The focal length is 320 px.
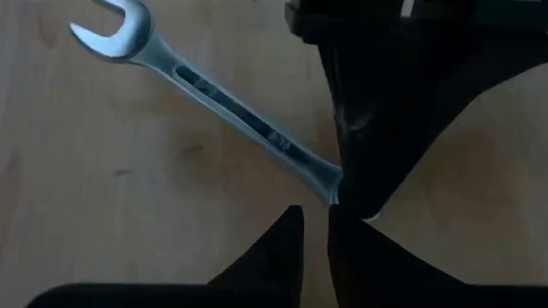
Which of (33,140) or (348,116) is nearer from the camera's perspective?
(348,116)

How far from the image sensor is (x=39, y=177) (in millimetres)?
123

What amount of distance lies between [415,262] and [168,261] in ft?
0.284

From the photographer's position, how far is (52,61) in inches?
5.66

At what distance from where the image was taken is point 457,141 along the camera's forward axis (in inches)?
5.86

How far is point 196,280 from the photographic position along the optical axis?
0.114 m

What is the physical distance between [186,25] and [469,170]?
0.153m

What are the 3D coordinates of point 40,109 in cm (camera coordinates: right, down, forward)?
(-9.8, -1.9, 13.4)

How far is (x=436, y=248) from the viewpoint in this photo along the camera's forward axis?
12.8 centimetres

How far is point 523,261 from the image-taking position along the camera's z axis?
0.129 metres

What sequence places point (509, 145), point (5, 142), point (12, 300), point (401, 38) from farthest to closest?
point (509, 145)
point (5, 142)
point (12, 300)
point (401, 38)

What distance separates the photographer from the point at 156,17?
159 mm

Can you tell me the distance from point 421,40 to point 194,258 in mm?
102

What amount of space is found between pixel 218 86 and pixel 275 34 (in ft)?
0.145

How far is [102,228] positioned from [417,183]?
0.426 ft

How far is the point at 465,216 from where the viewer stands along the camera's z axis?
13.5 centimetres

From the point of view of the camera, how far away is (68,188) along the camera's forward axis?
12.3 cm

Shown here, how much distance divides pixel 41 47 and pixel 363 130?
14.7cm

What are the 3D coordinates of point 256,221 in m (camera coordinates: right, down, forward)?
(-0.007, 0.027, 0.125)

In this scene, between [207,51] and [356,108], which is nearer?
[356,108]

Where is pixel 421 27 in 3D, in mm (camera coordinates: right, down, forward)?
(39, -33, 83)

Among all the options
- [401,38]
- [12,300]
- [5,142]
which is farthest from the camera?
[5,142]

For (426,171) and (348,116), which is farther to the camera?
(426,171)
